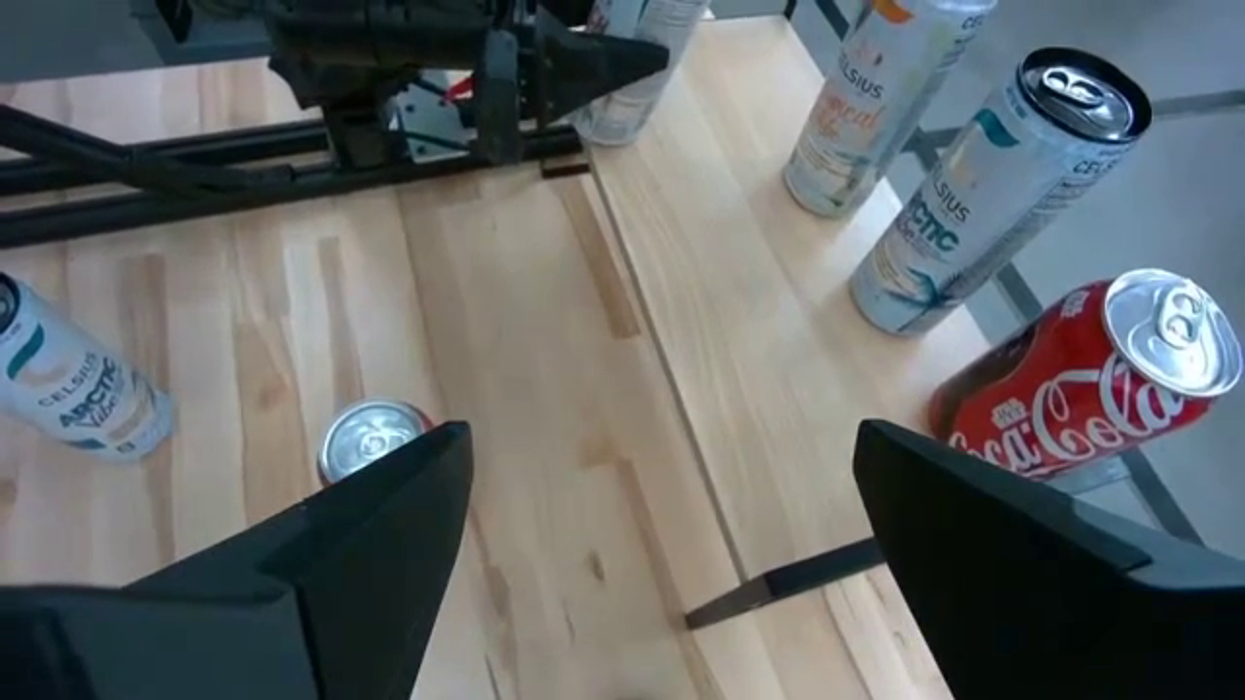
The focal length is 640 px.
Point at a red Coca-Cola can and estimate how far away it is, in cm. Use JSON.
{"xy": [1117, 368], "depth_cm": 23.6}
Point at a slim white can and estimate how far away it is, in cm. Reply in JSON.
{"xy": [74, 389], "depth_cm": 34.9}
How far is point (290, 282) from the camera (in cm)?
50.5
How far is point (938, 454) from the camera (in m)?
0.089
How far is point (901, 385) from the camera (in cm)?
35.6
